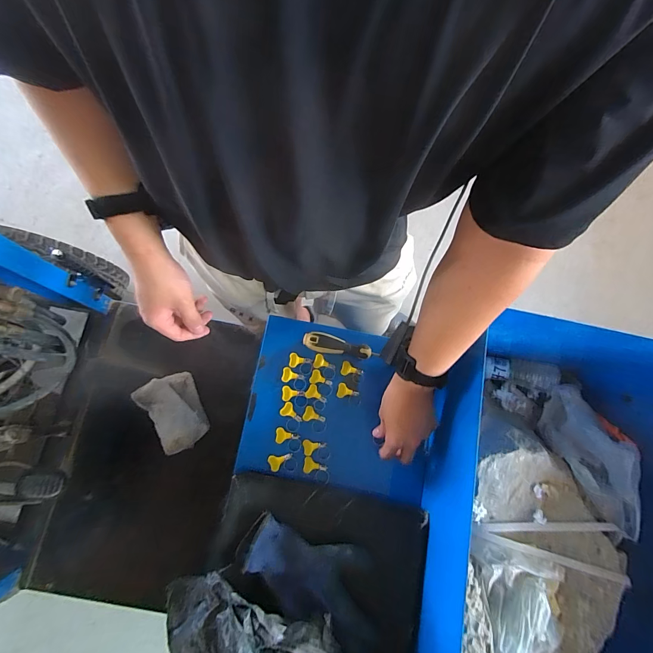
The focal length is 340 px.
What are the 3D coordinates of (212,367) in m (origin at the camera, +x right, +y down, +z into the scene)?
(-0.314, 0.114, 0.930)

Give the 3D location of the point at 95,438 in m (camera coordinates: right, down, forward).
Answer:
(-0.575, 0.278, 0.841)

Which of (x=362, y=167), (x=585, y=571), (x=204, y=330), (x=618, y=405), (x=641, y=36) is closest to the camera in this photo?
(x=641, y=36)

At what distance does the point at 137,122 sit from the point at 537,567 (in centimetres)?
77.3

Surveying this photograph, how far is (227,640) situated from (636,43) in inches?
23.84

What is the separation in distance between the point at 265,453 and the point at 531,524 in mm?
458

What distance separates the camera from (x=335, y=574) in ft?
1.540

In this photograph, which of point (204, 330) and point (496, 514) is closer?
point (204, 330)

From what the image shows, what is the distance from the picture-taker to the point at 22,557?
83.5cm

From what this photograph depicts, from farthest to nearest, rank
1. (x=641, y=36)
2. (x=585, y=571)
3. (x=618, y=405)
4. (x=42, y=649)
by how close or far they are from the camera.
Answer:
(x=42, y=649)
(x=618, y=405)
(x=585, y=571)
(x=641, y=36)

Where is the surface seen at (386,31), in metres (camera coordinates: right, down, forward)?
(0.030, -0.147, 0.169)

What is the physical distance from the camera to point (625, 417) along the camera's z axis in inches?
25.67

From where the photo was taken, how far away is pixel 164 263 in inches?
16.09

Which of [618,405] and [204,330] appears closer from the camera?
[204,330]

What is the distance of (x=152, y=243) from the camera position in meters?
0.398

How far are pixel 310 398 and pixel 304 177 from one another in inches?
15.01

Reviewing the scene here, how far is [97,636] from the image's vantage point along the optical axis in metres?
1.241

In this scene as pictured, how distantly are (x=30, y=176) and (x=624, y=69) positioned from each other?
6.930 ft

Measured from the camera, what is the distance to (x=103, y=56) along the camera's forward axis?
0.684 feet

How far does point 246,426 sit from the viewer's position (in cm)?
55.6

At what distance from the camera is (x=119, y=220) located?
0.379 m

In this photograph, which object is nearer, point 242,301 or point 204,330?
point 204,330

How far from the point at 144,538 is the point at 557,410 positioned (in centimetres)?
96.3
